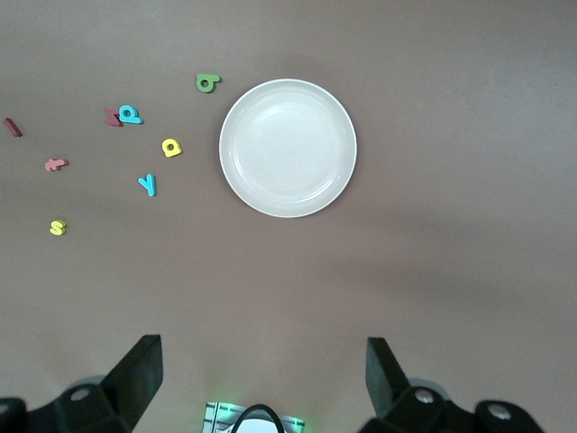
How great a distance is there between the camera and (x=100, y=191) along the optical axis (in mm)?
561

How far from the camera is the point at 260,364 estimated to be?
645 mm

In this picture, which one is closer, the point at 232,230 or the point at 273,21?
the point at 273,21

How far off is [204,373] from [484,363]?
514 millimetres

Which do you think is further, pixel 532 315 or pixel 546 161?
pixel 532 315

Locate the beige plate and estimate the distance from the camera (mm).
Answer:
(289, 89), 488 mm

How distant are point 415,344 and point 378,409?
544mm

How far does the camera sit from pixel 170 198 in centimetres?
55.9

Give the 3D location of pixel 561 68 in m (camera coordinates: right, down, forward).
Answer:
(0.372, -0.206, 0.476)

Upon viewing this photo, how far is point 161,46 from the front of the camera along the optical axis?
0.49 meters

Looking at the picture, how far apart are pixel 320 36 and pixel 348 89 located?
0.08 meters

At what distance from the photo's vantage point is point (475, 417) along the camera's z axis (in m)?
0.10

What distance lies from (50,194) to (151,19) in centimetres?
32.3

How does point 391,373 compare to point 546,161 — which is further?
point 546,161

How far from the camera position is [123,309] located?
2.051 feet

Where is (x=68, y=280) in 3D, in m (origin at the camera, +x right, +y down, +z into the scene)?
(-0.395, 0.112, 0.613)

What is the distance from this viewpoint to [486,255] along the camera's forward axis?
56.1 cm

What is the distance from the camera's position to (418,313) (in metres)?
0.60
